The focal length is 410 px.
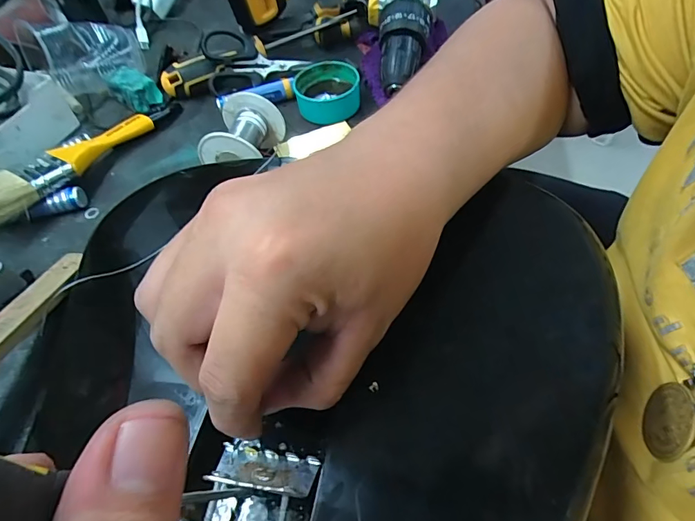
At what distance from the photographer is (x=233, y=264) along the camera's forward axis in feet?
0.441

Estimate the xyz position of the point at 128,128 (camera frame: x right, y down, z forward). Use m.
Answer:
(-0.200, -0.121, 0.380)

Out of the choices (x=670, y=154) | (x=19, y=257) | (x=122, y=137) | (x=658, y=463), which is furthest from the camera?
(x=122, y=137)

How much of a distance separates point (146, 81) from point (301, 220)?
366mm

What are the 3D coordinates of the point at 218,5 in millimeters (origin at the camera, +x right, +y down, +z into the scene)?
(-173, -343, 557)

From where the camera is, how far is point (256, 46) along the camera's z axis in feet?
1.376

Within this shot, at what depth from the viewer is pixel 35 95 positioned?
37.1 centimetres

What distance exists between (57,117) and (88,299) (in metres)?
0.221

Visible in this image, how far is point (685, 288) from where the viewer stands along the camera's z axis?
23.5 cm

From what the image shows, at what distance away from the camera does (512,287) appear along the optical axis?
35.7 centimetres

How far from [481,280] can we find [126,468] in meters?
0.324

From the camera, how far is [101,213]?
340 millimetres

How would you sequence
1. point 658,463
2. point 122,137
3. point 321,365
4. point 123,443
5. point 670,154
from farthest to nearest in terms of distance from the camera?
1. point 122,137
2. point 670,154
3. point 658,463
4. point 321,365
5. point 123,443

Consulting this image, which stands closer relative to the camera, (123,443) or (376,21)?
(123,443)

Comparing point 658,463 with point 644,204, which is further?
point 644,204

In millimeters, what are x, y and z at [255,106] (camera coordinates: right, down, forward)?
(-74, -125, 337)

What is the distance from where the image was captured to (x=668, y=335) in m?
0.243

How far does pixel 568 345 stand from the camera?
1.119 ft

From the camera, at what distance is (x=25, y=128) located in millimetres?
367

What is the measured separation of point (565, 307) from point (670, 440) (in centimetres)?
12.8

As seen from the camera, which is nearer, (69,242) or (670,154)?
(670,154)

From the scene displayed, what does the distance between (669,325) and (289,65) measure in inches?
15.42

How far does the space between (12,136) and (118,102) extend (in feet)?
0.344
